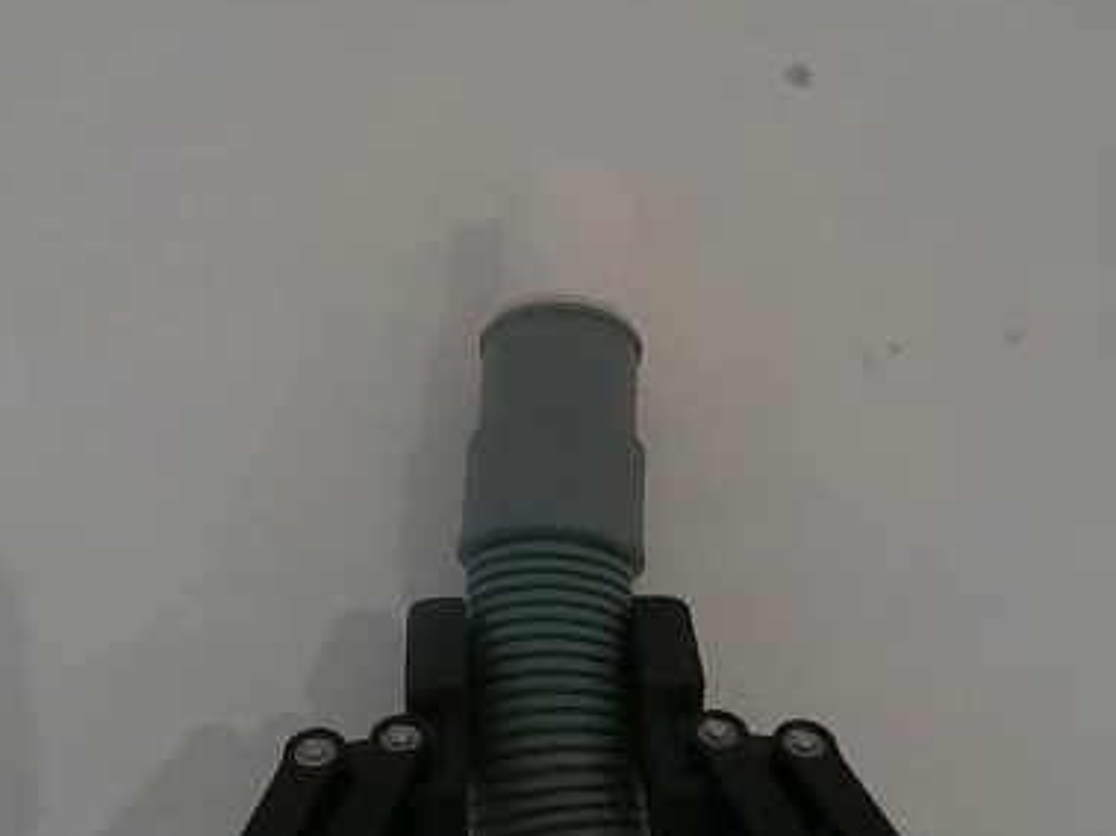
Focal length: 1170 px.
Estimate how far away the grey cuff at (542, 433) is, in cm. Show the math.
Real span ≈ 2.6 cm
Edge pixels: (471, 430), (639, 438)
Span in pixels = sqrt((639 - 471)^2 + (438 - 430)^2) = 168 px
Distance from the camera = focal length * real span / span in pixels = 1170 * 2.6 / 168 = 18.1 cm
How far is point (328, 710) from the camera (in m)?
0.191
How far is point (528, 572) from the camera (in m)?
0.166
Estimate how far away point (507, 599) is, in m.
0.165
